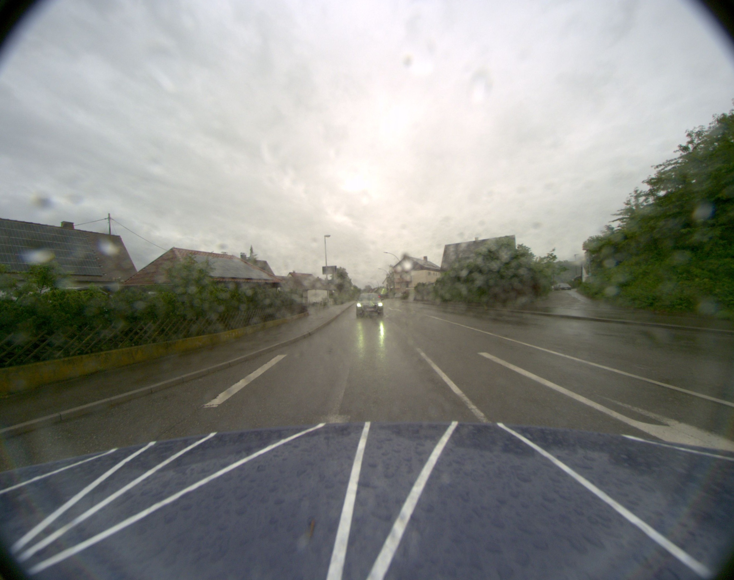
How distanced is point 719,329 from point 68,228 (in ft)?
134

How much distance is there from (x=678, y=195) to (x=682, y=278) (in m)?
3.69

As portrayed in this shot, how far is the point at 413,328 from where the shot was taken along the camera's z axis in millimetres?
11274

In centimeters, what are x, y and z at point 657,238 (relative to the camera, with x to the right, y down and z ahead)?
(1688, -317, 1506)

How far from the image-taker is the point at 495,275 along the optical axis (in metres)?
20.7

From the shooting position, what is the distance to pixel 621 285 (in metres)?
15.3

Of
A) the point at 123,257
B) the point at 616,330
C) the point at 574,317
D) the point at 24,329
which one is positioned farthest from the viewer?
the point at 123,257

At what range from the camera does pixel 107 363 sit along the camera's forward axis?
553cm

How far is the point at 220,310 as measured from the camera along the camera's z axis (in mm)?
8456

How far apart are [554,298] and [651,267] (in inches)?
264

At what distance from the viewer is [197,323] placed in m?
7.44

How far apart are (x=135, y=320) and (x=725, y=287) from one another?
1901cm

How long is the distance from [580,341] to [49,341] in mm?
12763

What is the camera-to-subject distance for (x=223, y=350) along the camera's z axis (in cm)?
783

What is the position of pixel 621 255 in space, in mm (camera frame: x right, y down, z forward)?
(21611, -3157, 22023)

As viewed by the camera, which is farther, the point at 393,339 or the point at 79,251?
the point at 79,251

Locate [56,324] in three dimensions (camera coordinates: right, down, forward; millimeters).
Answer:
(-5986, 608, 4948)

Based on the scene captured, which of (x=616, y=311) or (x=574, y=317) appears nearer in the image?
(x=574, y=317)

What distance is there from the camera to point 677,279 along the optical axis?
1203 centimetres

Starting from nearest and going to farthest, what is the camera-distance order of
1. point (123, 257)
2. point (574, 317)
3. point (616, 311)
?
point (574, 317)
point (616, 311)
point (123, 257)

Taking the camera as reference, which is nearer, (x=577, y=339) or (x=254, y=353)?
(x=254, y=353)

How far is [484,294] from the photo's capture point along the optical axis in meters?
22.5

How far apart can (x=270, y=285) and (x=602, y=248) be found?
3004cm
